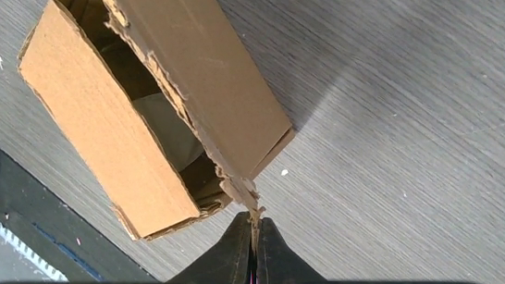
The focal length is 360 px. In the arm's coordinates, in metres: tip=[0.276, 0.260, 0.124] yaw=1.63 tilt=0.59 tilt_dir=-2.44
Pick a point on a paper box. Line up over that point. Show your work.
Paper box: pixel (148, 104)
Going straight down, the gripper lands at: (316, 144)
Error right in the picture ≈ -0.054 m
Error up in the picture ≈ 0.042 m
Picture right, in the arm's axes = (cos(yaw), sin(yaw)) = (cos(1.63), sin(1.63)) = (-0.059, 0.998)
Picture up, in the arm's axes = (-sin(yaw), cos(yaw)) = (-0.998, -0.059)
Move = error right × picture right + error up × picture up = -0.054 × (-0.059, 0.998) + 0.042 × (-0.998, -0.059) = (-0.039, -0.056) m
New position = tip + move = (0.276, 0.260) + (-0.039, -0.056) = (0.237, 0.204) m
Distance to move = √((-0.039)² + (-0.056)²) = 0.068 m
Lined up already (within 0.02 m)? 0.068 ≥ 0.02, so no
